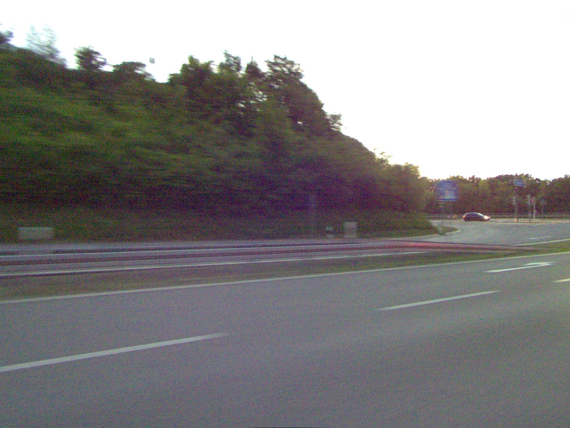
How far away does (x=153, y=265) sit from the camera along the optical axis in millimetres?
8442

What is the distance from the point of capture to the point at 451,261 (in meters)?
13.5

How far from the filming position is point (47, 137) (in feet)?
68.4

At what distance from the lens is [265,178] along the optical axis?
26428 mm

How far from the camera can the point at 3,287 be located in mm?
7964

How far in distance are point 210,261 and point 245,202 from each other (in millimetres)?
15330

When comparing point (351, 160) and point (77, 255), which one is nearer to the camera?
point (77, 255)

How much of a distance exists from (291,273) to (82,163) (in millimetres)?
15723

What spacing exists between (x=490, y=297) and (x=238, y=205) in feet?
64.1

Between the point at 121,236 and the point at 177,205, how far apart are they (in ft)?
14.0

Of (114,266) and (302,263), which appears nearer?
(114,266)

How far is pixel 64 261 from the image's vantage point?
7.65 m

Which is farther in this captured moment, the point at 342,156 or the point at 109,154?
the point at 342,156

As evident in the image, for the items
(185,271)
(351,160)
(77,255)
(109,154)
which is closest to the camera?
(77,255)

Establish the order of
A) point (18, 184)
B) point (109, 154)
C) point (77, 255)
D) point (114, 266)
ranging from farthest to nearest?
1. point (109, 154)
2. point (18, 184)
3. point (77, 255)
4. point (114, 266)

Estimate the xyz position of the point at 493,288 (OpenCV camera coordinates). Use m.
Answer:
(4.85, 1.66, 8.08)

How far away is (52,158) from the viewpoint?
1948cm

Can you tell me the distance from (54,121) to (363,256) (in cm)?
1963

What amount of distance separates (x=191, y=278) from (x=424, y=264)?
8.18 meters

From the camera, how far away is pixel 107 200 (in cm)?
2021

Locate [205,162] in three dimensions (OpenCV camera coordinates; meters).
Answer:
(-5.25, -3.22, 23.16)

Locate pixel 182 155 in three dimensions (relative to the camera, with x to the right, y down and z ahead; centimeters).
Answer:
(-723, -393, 2476)

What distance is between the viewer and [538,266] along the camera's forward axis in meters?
11.7
